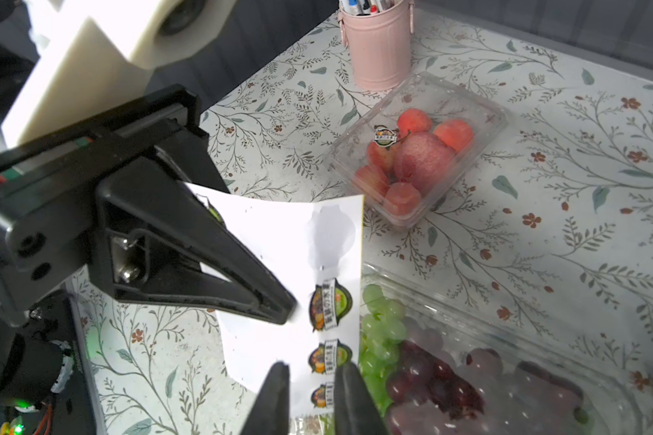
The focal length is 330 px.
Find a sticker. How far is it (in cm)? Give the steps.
Pixel: (330, 347)
Edges: (312, 369), (344, 344)
Apparent size = sqrt((344 - 312)^2 + (369 - 344)^2) = 41 px
True size ≈ 1.6 cm
Depth = focal length * true size / apparent size = 330 * 1.6 / 41 = 12.9 cm
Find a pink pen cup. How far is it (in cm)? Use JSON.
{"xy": [375, 36], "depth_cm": 44.6}
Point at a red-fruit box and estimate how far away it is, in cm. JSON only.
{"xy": [405, 154], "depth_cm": 34.1}
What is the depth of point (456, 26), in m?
0.551
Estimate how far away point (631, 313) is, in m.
0.279
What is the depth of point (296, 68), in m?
0.605
